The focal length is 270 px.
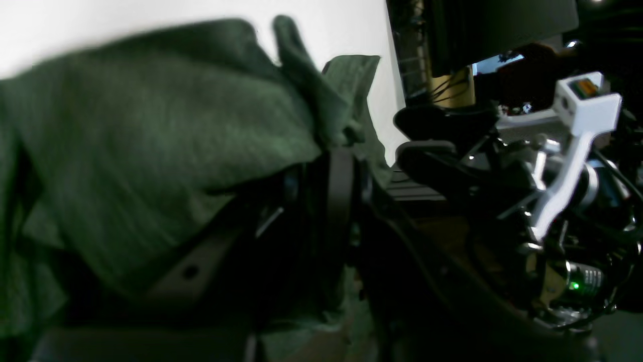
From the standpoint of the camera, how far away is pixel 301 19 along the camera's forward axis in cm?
26.4

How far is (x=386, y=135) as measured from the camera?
1.444 feet

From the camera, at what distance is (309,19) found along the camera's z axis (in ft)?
0.91

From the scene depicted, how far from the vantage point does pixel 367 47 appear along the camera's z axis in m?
0.40

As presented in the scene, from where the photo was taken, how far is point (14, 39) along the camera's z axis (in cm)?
10.6

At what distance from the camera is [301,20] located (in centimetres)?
26.4

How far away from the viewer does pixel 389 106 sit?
45.7 centimetres
